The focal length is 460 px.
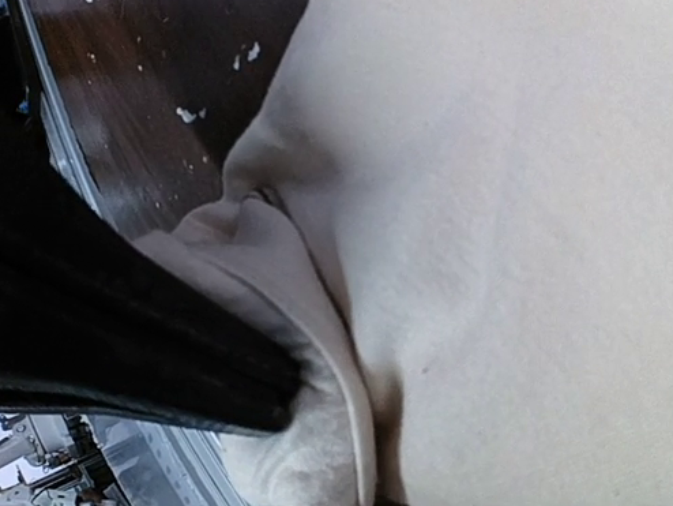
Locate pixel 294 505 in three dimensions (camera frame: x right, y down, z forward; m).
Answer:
(-0.007, 0.046, 0.076)

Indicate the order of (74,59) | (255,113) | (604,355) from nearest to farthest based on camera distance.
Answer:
(604,355) → (255,113) → (74,59)

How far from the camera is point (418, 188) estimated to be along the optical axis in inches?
2.76

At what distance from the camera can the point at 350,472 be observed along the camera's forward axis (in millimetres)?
79

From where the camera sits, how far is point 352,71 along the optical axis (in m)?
0.074

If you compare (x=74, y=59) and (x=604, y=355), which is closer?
(x=604, y=355)

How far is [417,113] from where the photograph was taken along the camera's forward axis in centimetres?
6.7

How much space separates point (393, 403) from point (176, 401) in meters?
0.039

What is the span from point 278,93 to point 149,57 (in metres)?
0.070

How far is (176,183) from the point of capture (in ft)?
0.444

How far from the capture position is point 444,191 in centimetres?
6.7

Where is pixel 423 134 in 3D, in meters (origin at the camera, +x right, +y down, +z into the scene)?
(0.013, -0.018, 0.067)

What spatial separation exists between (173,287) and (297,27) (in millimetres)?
52

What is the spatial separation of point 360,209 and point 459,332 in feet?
0.088

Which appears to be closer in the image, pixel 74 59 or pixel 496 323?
pixel 496 323

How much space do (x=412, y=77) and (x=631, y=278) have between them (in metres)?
0.042

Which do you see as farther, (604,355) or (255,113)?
(255,113)

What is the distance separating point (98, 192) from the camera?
20.8 cm

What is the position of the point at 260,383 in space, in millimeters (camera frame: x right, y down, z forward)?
(-13, 23, 78)

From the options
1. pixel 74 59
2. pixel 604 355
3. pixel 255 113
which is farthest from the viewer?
pixel 74 59

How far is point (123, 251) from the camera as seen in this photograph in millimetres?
65

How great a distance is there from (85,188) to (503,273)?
0.230 meters

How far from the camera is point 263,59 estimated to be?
3.54 inches
